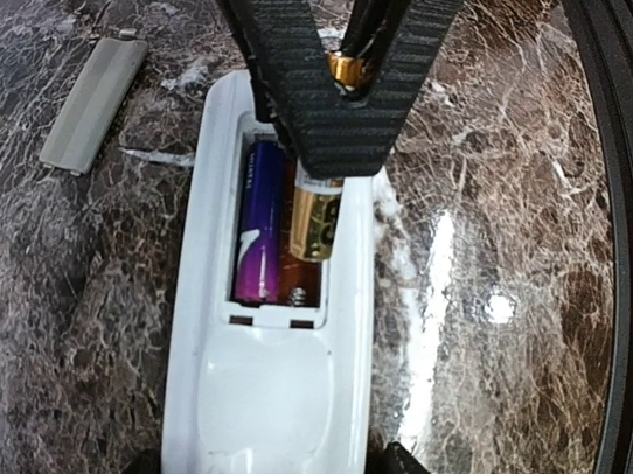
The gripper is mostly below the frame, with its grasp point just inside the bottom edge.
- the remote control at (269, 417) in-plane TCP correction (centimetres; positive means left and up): 0.1, 2.2
